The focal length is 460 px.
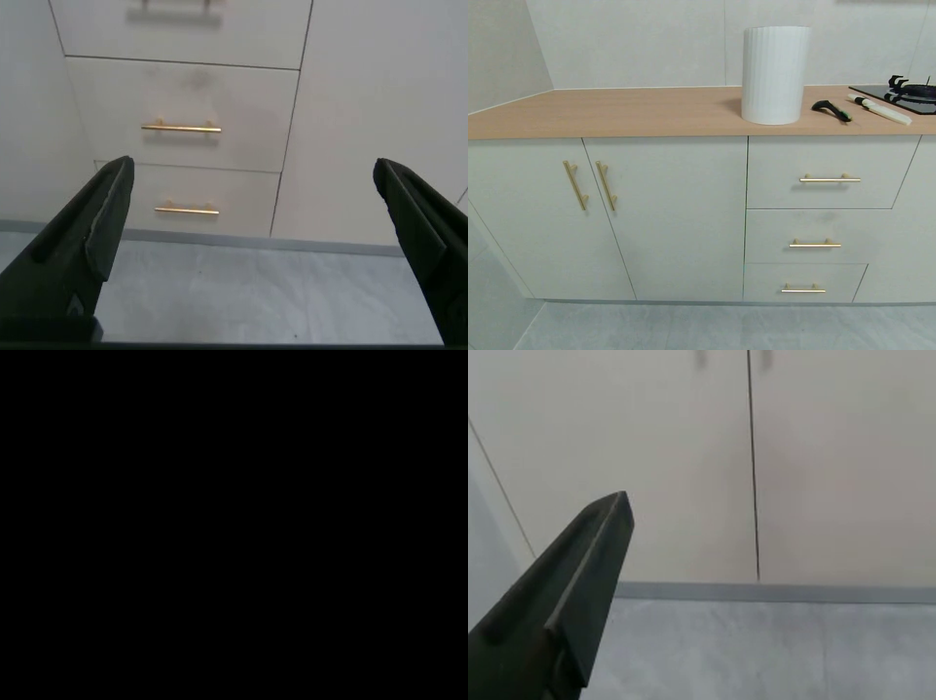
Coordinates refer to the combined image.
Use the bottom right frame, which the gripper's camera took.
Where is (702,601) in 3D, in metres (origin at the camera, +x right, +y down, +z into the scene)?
(0.002, 0.148, 0.894)

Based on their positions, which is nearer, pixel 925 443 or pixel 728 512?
pixel 925 443

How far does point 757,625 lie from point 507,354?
0.573 metres

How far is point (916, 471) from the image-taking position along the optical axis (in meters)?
0.612

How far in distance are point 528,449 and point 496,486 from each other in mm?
88

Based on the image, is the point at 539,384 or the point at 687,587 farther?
the point at 687,587

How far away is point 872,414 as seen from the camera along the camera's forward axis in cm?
56.5

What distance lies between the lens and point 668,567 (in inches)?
30.69

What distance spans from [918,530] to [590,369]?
1.703 ft

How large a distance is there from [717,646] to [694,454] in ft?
1.197

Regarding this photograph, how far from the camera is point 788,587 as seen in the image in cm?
84.7

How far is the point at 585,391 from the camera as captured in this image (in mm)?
590

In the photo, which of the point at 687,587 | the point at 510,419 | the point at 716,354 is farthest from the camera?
the point at 687,587

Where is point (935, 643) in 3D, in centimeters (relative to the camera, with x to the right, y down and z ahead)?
(41.6, 21.3, 76.9)

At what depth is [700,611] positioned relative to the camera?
87.7 cm

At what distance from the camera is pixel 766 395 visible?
0.565 metres

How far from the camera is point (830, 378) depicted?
1.778 ft
